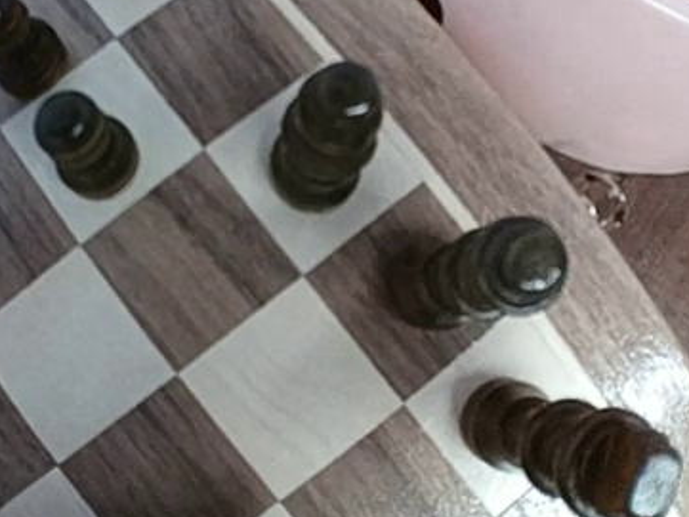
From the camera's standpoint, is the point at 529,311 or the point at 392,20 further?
the point at 392,20

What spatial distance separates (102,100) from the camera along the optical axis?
11.8 centimetres

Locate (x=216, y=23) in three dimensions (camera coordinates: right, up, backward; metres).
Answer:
(-0.025, 0.048, -0.122)

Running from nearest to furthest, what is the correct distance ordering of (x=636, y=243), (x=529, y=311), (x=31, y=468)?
(x=529, y=311) < (x=31, y=468) < (x=636, y=243)

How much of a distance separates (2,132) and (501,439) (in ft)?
0.367

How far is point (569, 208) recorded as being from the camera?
0.127 m

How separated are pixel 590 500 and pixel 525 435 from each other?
0.87 inches

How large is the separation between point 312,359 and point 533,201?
0.054m

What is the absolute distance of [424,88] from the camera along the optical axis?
0.126m

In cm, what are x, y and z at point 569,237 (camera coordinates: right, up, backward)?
(4.6, 0.4, -12.7)

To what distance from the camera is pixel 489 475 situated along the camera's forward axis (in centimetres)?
11.9

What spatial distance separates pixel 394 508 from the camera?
4.58 inches

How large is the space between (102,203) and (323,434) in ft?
0.198

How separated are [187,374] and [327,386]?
0.026 meters

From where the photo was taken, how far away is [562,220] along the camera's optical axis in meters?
0.127

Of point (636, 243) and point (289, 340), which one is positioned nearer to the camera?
point (289, 340)

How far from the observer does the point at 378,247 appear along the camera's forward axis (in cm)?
12.1

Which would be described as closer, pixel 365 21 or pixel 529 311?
pixel 529 311

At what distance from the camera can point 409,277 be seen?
115 mm

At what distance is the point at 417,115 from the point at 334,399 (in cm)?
5.7

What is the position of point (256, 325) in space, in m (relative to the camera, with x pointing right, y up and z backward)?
(-0.016, -0.012, -0.117)

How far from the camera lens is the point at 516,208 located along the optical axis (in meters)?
0.126

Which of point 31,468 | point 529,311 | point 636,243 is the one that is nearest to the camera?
point 529,311
